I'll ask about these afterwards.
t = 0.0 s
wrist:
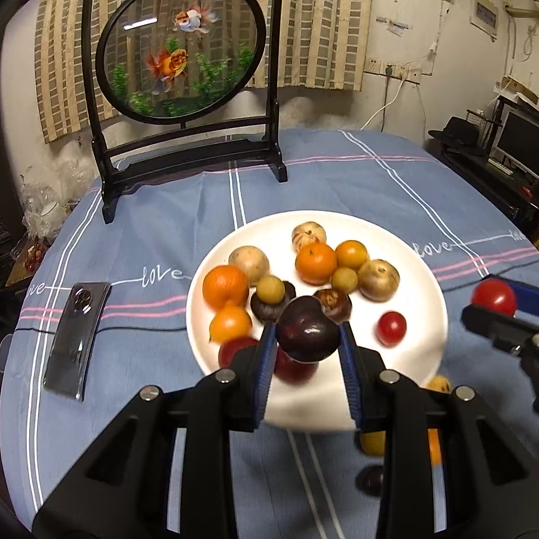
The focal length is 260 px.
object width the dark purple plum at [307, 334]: 2.5 centimeters
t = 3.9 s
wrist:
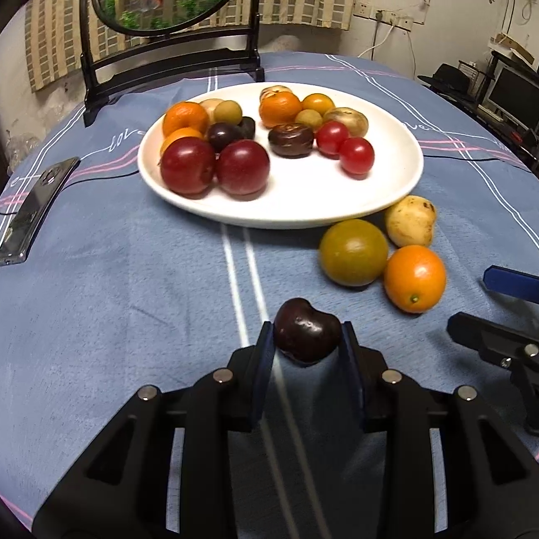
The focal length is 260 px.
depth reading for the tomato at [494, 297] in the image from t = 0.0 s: 11.0 centimeters
